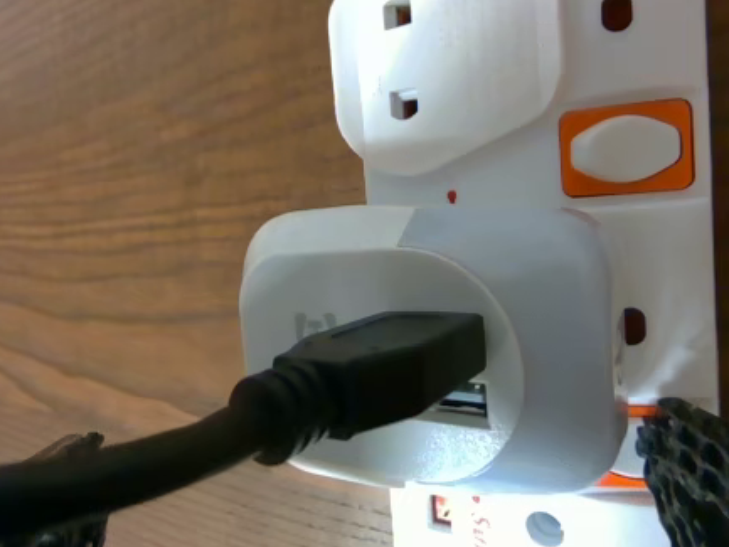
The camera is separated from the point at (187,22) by 7 inches.
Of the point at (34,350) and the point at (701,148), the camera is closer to the point at (701,148).
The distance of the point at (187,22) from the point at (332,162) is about 3 inches.
